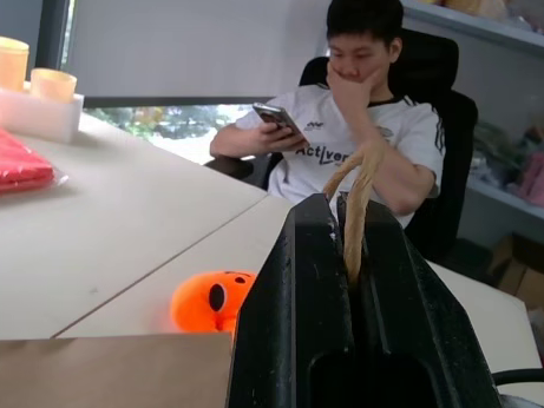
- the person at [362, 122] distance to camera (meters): 0.979
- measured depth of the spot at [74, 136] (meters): 0.713
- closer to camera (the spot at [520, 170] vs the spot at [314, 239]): spot at [314, 239]
